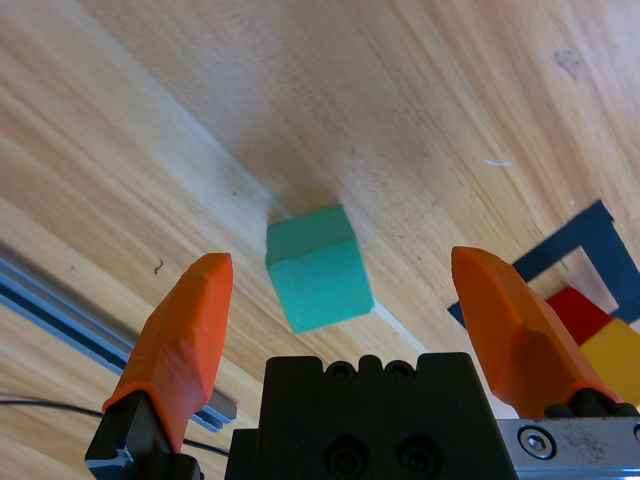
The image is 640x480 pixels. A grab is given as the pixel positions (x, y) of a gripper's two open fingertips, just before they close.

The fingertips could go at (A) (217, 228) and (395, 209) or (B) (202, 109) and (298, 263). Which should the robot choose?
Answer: A

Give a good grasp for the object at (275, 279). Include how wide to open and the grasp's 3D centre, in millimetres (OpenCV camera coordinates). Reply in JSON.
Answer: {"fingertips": [[257, 275], [376, 239]], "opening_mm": 63, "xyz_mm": [-1, 7, 200]}

